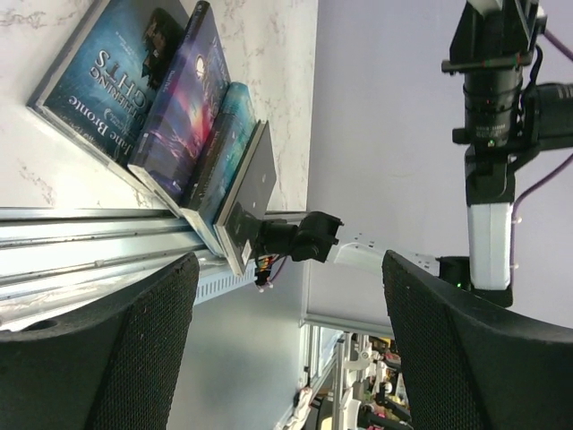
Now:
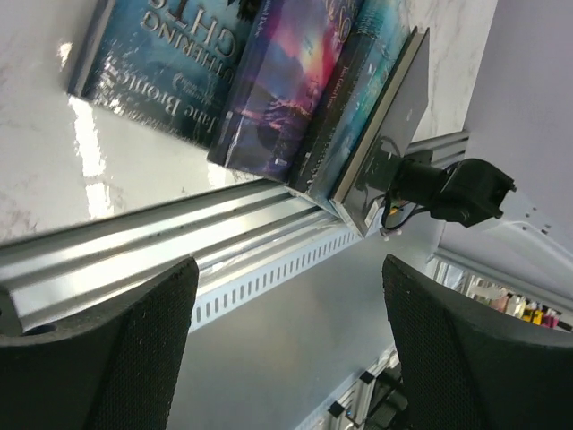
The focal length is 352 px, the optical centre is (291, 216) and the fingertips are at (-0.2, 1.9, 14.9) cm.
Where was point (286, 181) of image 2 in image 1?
[180, 204]
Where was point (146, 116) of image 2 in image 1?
[84, 131]
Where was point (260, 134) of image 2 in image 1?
[165, 155]
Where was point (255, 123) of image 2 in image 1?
[163, 144]
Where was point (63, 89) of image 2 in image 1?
[23, 103]
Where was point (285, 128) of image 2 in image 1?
[180, 159]
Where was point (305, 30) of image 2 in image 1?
[192, 98]
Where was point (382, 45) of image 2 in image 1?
[240, 122]
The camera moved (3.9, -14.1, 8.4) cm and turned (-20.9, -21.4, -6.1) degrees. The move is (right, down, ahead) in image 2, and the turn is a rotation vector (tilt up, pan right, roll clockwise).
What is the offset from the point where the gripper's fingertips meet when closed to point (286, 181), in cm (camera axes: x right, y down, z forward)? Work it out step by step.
Same point in image 1: (180, 204)
Lens distortion: small
Without the rotation = (180, 204) rotated by (20.9, 21.4, 6.1) degrees = (322, 65)
Parallax in y = 65 − 181 = -116 px
Pixels from centre = 65 − 216 = -151 px
Depth = (focal length × move down − pixels from centre × move ahead) ÷ parallax = (352 × (-14.1) − (-151) × 8.4) ÷ (-116) = (-4963.2 − (-1268.4)) ÷ (-116) = -3694.8 ÷ (-116) = 31.9 cm
Right of the camera = (x − centre x) × depth ÷ focal length = (286 − 291) × 31.9 ÷ 352 = -0.5 cm
Down from the camera = (y − centre y) × depth ÷ focal length = (181 − 216) × 31.9 ÷ 352 = -3.2 cm
From the fingertips = (right, down, depth) − fingertips = (-0.5, -3.2, 31.9) − (-0.2, 1.9, 14.9) = (-0.3, -5.1, 17.0) cm
If I closed now, would that point be between the fingertips? no
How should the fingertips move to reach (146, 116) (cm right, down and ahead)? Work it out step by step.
Same point in image 1: (84, 131)
Lens distortion: small
Without the rotation = (84, 131) rotated by (20.9, 21.4, 6.1) degrees = (233, -19)
Parallax in y = -19 − 116 = -135 px
Pixels from centre = -19 − 216 = -235 px
Depth = (focal length × move down − pixels from centre × move ahead) ÷ parallax = (352 × (-14.1) − (-235) × 8.4) ÷ (-135) = (-4963.2 − (-1974)) ÷ (-135) = -2989.2 ÷ (-135) = 22.1 cm
Right of the camera ≈ -9.2 cm
Down from the camera ≈ -6.4 cm
From the fingertips = (right, down, depth) − fingertips = (-9.2, -6.4, 22.1) − (-0.2, 1.9, 14.9) = (-9.0, -8.3, 7.2) cm
If I closed now, would that point be between the fingertips? no
